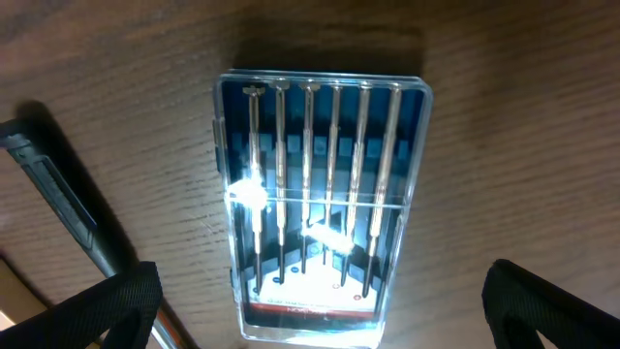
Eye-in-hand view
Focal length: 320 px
When you look at this picture and think about how far things are from the camera, which would you say is nearer, the surface at (522, 299) or the surface at (477, 184)?
Answer: The surface at (522, 299).
How far does the surface at (460, 204) lie from the point of view of this shot? A rough figure will do.
Answer: 0.13 meters.
Nearer to camera: the surface at (84, 19), or the surface at (87, 293)?
Answer: The surface at (87, 293).
Please estimate how far the surface at (505, 317) lies from the surface at (477, 184). A rough figure will do.
Answer: 0.06 meters.
Of the two, the surface at (556, 243) and the surface at (505, 317), which is closest to the camera?
Answer: The surface at (505, 317).
Tell me how far it is between the surface at (556, 243) and the surface at (460, 204). A rough figure will do.
Answer: 0.05 meters.
